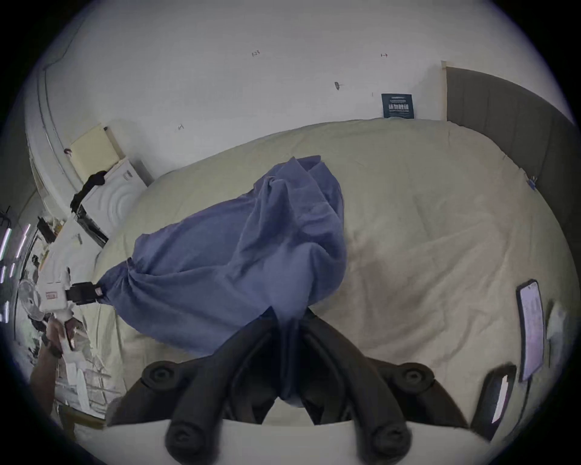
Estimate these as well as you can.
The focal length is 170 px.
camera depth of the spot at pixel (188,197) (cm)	54.0
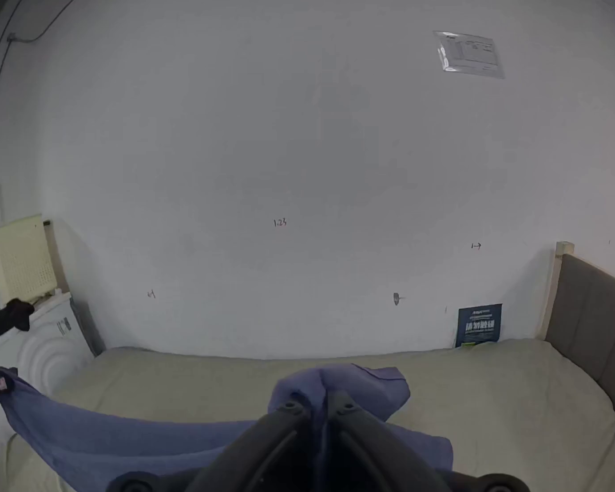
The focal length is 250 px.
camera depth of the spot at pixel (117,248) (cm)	93.0
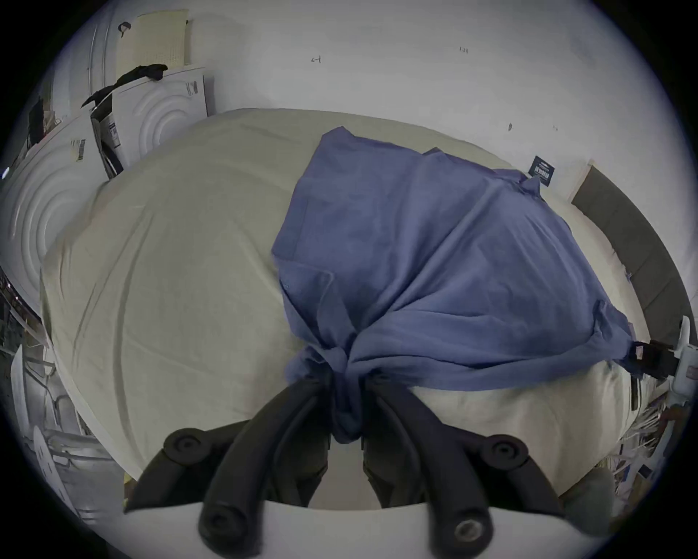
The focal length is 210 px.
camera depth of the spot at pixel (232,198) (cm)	21.4
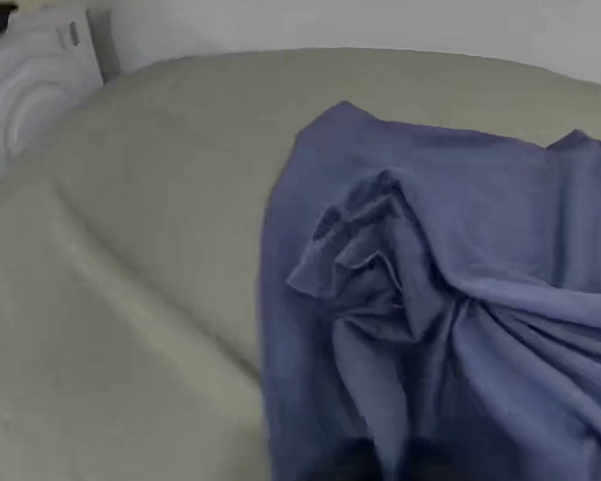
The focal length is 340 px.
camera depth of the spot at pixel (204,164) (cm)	27.2
